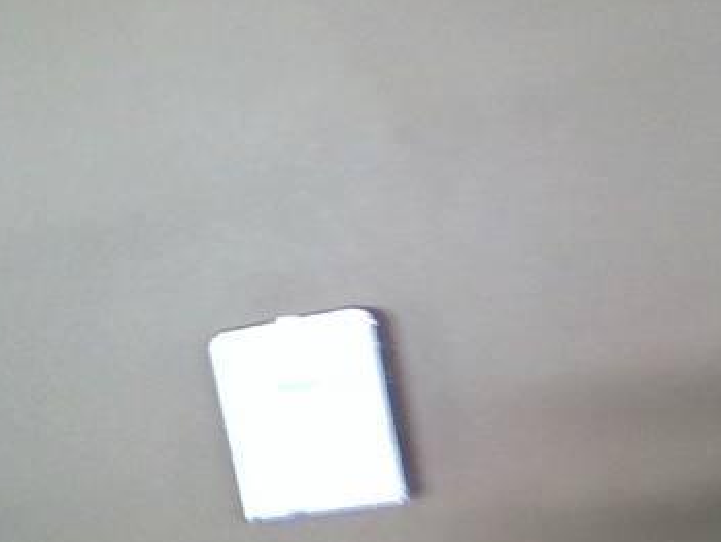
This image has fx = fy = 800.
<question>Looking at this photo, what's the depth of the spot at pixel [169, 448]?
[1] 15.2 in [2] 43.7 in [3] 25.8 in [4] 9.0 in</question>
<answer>1</answer>
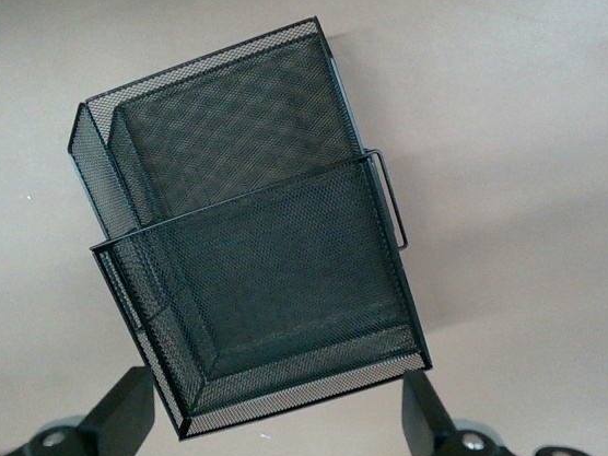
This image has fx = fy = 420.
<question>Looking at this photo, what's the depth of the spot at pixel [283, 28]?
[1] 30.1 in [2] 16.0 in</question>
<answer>2</answer>
